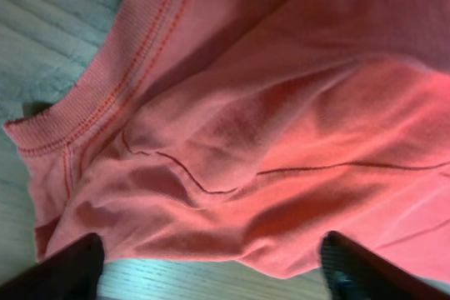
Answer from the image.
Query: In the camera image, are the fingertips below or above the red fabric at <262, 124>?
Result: below
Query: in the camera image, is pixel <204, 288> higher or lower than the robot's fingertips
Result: lower
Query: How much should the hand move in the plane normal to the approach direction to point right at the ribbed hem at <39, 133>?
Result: 0.081 m left, then 0.024 m up
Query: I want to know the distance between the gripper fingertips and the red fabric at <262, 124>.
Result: 0.056 m
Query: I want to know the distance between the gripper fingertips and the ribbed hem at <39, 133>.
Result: 0.096 m
